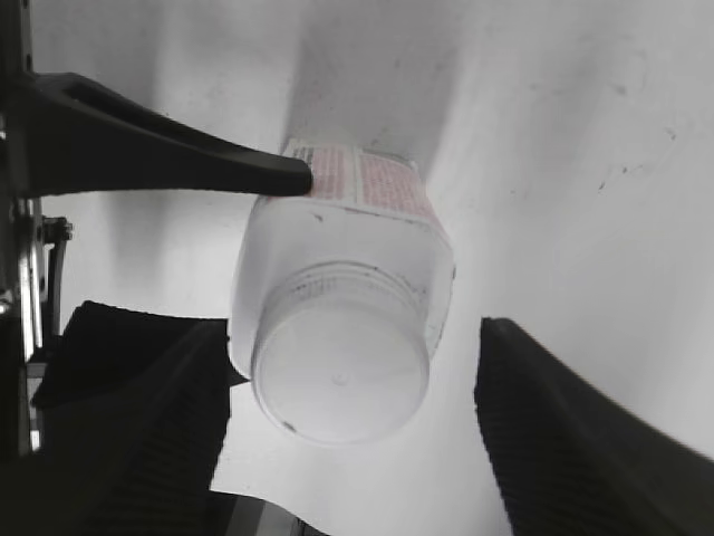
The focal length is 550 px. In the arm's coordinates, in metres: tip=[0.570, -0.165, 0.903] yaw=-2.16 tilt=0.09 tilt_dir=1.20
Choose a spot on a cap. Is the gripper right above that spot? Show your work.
Cap: at (341, 379)
Going straight down, the gripper lands at: (354, 362)
Error right in the image ≈ -0.002 m
Error up in the image ≈ -0.002 m
Image right, in the arm's axes = (cos(yaw), sin(yaw)) = (cos(-2.16), sin(-2.16)) = (-0.556, -0.831)
Image up, in the arm's axes = (-sin(yaw), cos(yaw)) = (0.831, -0.556)
Move = error right × image right + error up × image up = -0.002 × (-0.556, -0.831) + (-0.002) × (0.831, -0.556) = (-0.001, 0.003) m
Target = tip + move = (0.570, -0.165) + (-0.001, 0.003) = (0.569, -0.162) m
Length of the move = √((-0.001)² + 0.003²) = 0.003 m
Lined up (within 0.02 m)? 0.003 < 0.02, so yes
